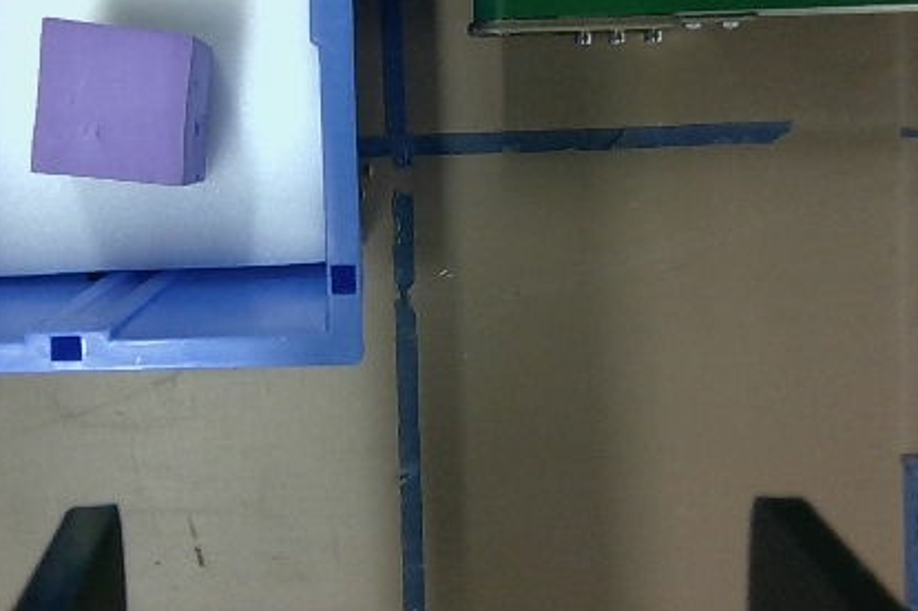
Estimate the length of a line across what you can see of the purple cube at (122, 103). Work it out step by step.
Actual span ≈ 5.8 cm
Edges: (116, 179), (129, 27)
Span in the image = √((129 − 116)² + (179 − 27)²) = 153 px
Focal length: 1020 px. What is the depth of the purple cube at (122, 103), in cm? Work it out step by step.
Distance from the camera = focal length × actual span ÷ span in the image = 1020 × 5.8 ÷ 153 = 38.7 cm
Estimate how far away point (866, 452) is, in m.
0.48
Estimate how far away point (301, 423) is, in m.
0.48
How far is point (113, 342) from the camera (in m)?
0.34
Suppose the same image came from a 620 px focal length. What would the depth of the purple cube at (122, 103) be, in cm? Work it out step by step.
Distance from the camera = focal length × actual span ÷ span in the image = 620 × 5.8 ÷ 153 = 23.5 cm
